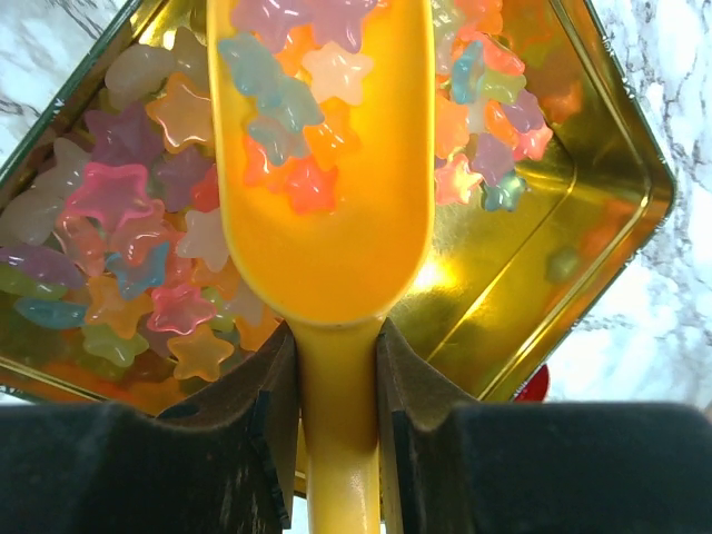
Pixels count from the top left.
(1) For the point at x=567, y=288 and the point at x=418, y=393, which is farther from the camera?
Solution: The point at x=567, y=288.
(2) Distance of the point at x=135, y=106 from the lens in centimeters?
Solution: 11.8 cm.
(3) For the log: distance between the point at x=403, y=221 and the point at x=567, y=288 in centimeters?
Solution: 8.4 cm.
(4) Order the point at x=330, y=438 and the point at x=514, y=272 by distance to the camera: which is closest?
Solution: The point at x=330, y=438.
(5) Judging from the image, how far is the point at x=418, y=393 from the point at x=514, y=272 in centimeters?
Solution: 13.3 cm.
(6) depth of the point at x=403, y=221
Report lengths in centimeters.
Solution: 13.3 cm.
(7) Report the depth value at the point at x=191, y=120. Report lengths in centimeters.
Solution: 12.6 cm.
